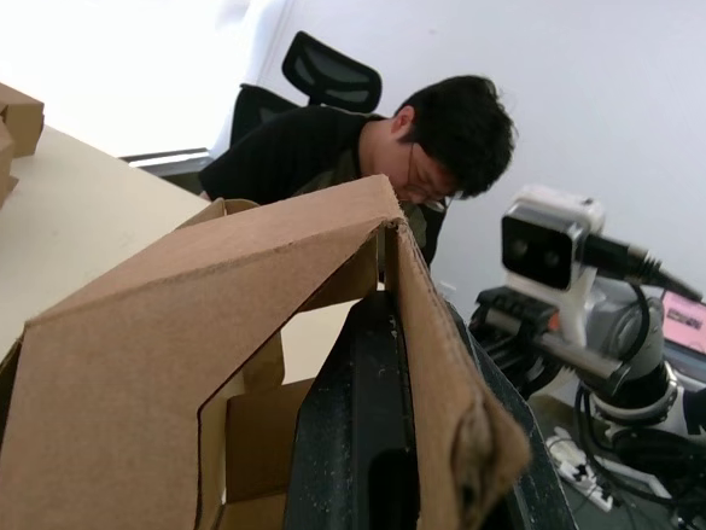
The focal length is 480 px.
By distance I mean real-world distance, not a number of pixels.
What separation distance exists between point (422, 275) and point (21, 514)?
0.220 feet

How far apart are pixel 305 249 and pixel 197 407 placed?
27 mm

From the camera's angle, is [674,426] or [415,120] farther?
[415,120]

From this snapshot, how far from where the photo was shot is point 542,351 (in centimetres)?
25.6

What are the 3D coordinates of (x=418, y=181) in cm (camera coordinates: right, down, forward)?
(12.9, -16.5, 94.2)

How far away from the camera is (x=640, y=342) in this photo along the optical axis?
0.300 metres

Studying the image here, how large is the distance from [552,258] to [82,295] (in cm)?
21.8

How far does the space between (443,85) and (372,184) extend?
2.890ft

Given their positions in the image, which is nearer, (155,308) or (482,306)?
(155,308)

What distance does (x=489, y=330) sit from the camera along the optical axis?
0.266m

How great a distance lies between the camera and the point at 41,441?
0.070m

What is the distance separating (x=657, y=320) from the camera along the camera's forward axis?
310mm

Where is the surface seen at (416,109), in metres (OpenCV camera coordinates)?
(0.124, -0.301, 0.919)

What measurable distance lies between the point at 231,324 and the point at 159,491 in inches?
1.00

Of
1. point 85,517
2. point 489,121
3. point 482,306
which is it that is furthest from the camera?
point 489,121

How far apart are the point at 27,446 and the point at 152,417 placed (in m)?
0.021

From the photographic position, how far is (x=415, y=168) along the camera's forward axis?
3.070ft

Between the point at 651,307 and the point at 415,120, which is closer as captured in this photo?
the point at 651,307

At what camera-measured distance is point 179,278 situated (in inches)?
2.83

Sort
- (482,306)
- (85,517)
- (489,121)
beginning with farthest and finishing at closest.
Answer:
1. (489,121)
2. (482,306)
3. (85,517)

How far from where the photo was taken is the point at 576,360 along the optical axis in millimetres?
253

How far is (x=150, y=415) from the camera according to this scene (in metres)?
0.067

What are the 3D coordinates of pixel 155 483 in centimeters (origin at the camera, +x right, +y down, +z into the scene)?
(-2.8, 3.1, 6.6)
